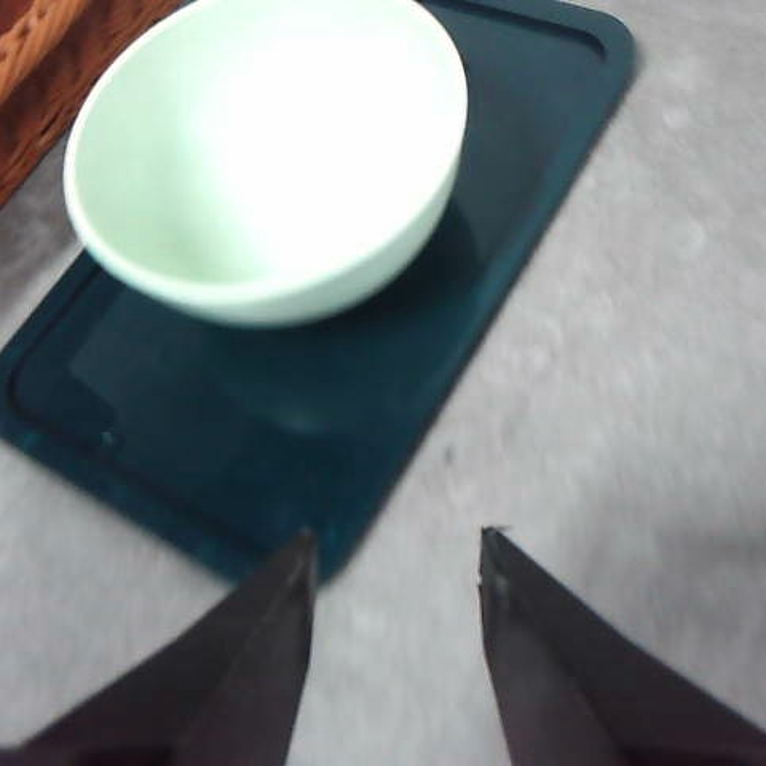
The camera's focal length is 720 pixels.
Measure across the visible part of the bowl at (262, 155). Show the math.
Physical size ≈ 12.9 cm
Edges: (66, 162), (457, 162)
Size in pixels = 457 - 66 = 391 px
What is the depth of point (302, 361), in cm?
26.2
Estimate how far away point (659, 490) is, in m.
0.226
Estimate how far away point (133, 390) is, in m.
0.270
